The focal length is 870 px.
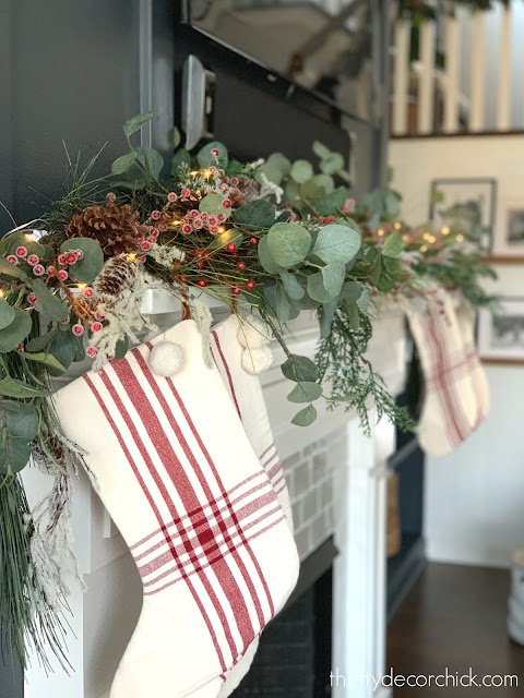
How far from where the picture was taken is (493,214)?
3811 mm

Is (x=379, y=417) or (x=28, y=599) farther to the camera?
(x=379, y=417)

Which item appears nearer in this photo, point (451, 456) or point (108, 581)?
point (108, 581)

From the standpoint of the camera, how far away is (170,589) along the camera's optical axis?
1.06 m

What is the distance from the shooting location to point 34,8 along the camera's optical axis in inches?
44.7

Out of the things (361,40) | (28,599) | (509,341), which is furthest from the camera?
(509,341)

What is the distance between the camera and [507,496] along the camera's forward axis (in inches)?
155

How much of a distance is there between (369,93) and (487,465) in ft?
6.66

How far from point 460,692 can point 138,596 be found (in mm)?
1881

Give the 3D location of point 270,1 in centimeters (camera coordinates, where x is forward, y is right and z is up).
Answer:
(178, 2, 71)

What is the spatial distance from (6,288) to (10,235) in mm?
77

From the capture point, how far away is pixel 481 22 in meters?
3.69

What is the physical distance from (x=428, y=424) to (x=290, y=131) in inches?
41.0

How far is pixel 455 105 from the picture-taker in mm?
3863

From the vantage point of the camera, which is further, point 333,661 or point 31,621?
point 333,661

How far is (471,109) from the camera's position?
12.5 ft

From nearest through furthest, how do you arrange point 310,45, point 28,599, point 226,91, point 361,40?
point 28,599 → point 226,91 → point 310,45 → point 361,40

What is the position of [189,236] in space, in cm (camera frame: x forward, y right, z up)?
(111, -9, 14)

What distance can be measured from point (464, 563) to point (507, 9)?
2442mm

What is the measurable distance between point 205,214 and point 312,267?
0.48 feet

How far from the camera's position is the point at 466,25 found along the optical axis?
4.54 metres

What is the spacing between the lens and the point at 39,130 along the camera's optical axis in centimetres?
115

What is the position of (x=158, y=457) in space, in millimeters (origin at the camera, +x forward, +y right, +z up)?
(1061, -126, -132)
